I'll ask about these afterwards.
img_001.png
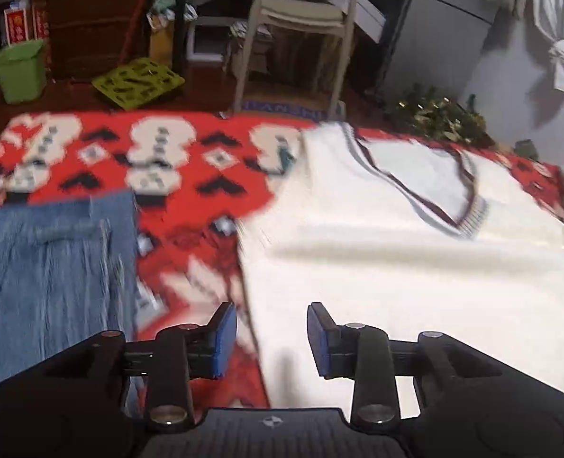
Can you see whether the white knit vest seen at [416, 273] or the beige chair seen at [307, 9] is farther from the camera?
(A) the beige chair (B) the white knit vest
(A)
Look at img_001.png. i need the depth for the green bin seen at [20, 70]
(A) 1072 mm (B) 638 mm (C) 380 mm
(A)
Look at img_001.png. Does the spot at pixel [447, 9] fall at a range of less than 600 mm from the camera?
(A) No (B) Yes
(A)
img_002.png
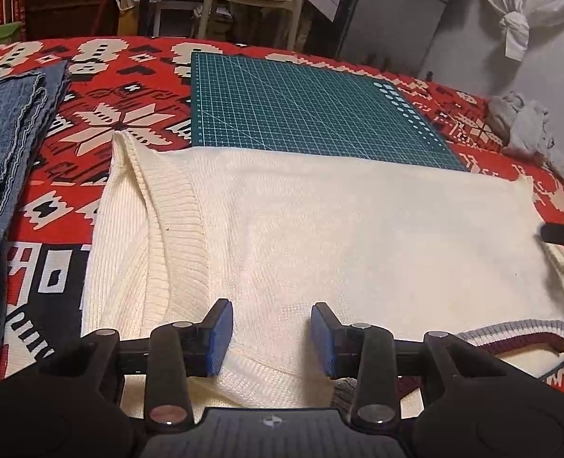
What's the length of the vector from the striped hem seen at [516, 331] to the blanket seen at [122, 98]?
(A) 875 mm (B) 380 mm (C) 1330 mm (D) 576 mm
(B)
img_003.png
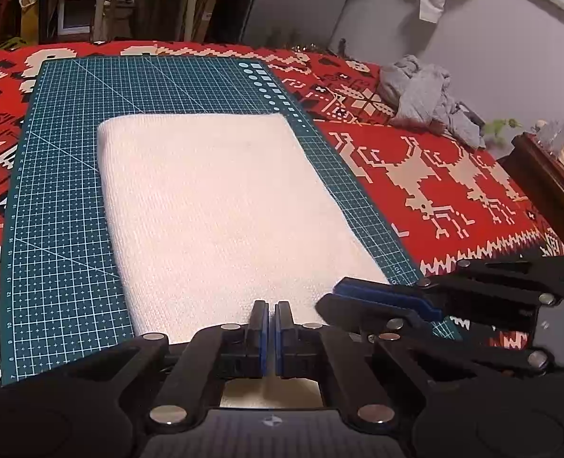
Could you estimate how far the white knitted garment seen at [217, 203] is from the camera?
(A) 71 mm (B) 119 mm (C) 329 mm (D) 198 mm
(D)
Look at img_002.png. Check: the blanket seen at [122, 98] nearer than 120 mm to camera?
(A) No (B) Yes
(A)
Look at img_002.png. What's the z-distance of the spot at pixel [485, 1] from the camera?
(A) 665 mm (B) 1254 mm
(B)
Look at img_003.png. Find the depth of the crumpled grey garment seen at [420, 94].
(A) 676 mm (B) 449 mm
(B)
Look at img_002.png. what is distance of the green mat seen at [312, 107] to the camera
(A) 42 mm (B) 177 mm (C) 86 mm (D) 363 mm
(D)
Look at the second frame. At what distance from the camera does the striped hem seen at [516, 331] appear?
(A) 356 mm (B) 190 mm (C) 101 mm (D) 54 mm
(B)
